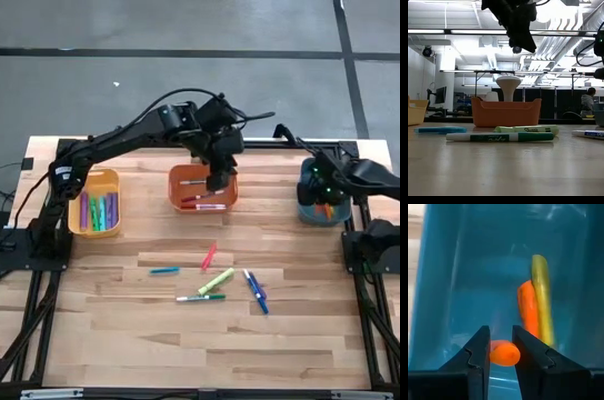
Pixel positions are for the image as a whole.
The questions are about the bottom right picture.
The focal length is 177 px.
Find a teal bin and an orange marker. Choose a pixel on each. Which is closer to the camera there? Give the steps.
Teal bin: pixel (444, 285), depth ≈ 15.5 cm
Orange marker: pixel (504, 353), depth ≈ 8.5 cm
Compare the depths: 8.5 < 15.5
Closer to the camera: orange marker
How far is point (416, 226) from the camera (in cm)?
16.6
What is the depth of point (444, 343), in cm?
16.8
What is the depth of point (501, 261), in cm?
16.3
